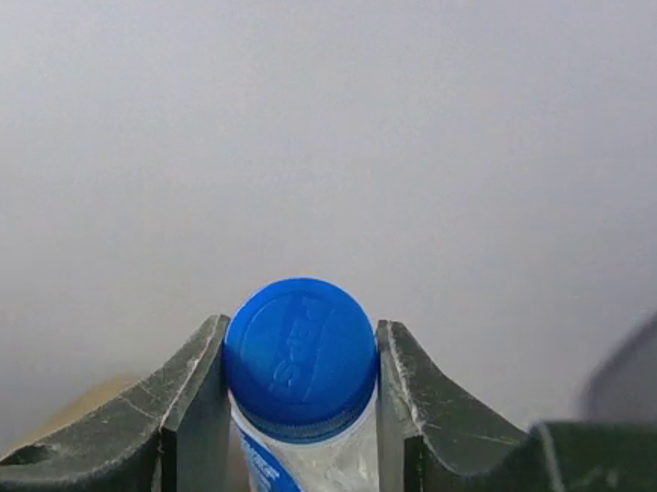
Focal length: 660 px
Q: the depth at point <260, 38>? Don't use digits.
A: sixty-three centimetres
Q: If you measured from the camera, would point <645, 184> or point <123, 189> be closer?
A: point <645, 184>
Q: Point <8, 193> is how far from the camera? Don't use digits.
A: seventy-seven centimetres
